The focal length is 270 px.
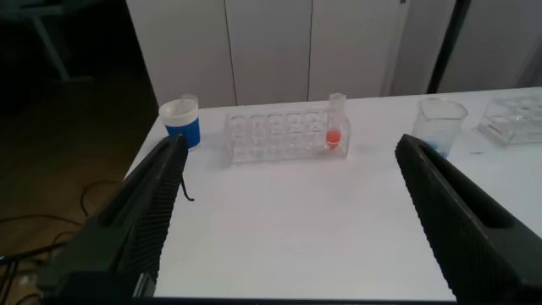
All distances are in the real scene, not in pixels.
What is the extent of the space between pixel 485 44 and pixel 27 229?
267.2cm

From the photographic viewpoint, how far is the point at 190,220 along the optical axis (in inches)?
17.20

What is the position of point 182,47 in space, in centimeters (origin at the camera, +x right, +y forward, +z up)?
(-37.9, 124.2, 47.2)

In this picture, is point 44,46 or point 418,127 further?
point 44,46

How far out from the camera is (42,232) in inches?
54.06

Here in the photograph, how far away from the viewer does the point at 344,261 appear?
0.371 metres

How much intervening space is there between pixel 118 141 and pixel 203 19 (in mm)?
1218

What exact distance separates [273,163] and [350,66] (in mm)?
920

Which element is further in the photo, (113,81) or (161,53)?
(113,81)

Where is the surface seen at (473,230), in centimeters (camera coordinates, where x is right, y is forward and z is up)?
(5.7, 7.4, -2.1)

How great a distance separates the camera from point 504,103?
0.553 metres

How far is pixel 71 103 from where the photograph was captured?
2.458 metres

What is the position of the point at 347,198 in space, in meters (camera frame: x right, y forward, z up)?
(0.137, 0.457, -0.079)

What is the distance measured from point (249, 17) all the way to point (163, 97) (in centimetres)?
56.0

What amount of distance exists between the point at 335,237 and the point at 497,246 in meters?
0.351

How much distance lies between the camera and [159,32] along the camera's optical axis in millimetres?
1171

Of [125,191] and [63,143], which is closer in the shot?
[125,191]

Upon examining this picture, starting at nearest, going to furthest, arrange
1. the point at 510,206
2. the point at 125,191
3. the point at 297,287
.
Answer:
the point at 125,191
the point at 297,287
the point at 510,206

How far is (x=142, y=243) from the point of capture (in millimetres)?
77

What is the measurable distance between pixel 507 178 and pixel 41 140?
2.626 meters

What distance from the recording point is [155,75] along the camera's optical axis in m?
1.269

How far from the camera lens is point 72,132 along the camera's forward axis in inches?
82.67

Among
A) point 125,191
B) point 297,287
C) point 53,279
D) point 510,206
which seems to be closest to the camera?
point 53,279
